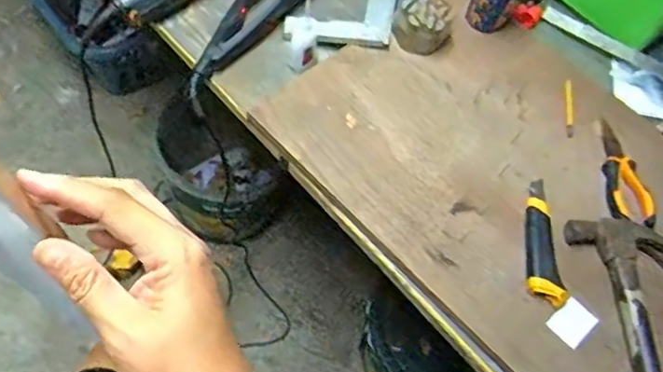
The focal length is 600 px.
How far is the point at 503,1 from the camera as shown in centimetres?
84.1

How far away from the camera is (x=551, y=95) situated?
84.3 cm

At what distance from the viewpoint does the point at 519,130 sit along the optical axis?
80.4 cm

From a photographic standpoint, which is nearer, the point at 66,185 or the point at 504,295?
the point at 66,185

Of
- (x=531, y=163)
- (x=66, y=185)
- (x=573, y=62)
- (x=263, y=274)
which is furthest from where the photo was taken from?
(x=263, y=274)

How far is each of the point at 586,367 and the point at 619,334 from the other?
51 mm

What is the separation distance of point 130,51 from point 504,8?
3.279 feet

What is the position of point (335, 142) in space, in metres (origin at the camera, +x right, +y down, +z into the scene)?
(0.004, -0.055, 0.767)

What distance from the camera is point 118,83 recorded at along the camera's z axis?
1.537m

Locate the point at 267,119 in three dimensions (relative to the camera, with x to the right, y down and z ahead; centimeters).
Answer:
(-8.2, -8.4, 76.6)

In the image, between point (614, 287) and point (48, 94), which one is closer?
point (614, 287)

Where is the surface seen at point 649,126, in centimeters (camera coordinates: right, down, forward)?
(43.2, -8.1, 84.3)

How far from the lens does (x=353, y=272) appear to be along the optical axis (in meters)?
1.403

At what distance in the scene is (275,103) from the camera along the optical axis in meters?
0.770

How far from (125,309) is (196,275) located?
3.9 centimetres

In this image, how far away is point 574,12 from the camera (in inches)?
36.51

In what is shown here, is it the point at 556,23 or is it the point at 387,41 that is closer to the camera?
the point at 387,41

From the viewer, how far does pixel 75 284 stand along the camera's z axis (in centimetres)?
30.1

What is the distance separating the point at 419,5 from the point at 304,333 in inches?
32.90

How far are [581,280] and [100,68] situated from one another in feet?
4.128

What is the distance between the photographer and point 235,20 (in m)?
0.821

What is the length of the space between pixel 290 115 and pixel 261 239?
72.7cm

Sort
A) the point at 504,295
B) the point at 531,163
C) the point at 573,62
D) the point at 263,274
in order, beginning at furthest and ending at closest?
the point at 263,274 > the point at 573,62 > the point at 531,163 > the point at 504,295
